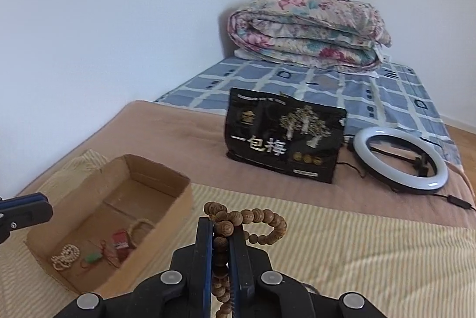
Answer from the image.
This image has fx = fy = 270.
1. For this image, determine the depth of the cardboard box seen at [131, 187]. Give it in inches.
Maybe 19.7 in.
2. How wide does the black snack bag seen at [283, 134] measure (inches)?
That'd be about 5.8 in.
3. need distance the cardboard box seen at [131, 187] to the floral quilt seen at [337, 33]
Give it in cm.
About 101.8 cm.
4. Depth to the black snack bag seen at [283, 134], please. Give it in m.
I'd estimate 0.498 m.
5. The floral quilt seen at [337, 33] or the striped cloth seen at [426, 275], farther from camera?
The floral quilt, it's more distant.
